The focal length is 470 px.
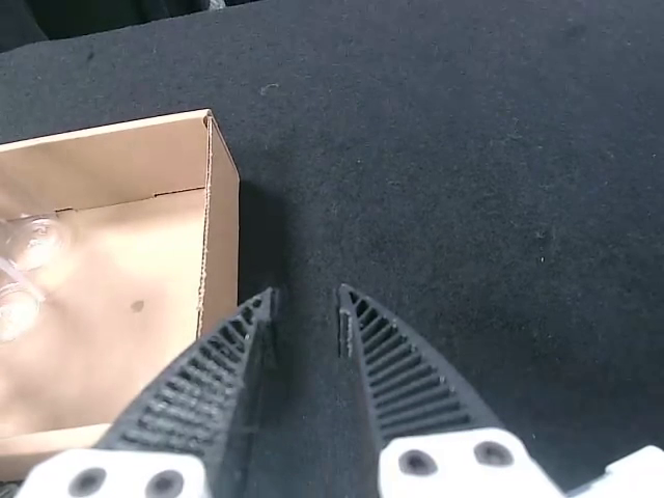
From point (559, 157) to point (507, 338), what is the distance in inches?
4.30

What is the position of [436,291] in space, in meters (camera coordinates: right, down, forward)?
(0.054, 0.023, 0.228)

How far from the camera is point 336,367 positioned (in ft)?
0.71

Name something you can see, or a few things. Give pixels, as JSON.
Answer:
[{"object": "box", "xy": [220, 239]}]

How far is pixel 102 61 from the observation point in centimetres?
38.0

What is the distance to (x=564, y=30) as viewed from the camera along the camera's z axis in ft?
1.01

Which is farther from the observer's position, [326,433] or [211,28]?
[211,28]

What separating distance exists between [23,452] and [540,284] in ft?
0.73

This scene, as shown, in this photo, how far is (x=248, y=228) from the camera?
0.27m

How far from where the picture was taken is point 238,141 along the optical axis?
303 millimetres

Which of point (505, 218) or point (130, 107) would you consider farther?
point (130, 107)

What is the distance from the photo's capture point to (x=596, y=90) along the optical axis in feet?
0.90

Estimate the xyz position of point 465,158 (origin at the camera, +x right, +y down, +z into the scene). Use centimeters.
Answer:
(7.9, -4.8, 26.6)

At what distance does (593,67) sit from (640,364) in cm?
18.3

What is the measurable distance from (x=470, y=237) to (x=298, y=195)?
0.321ft

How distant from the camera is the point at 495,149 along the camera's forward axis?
10.45 inches

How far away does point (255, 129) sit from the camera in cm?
30.6

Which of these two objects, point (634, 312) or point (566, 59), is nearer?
point (634, 312)
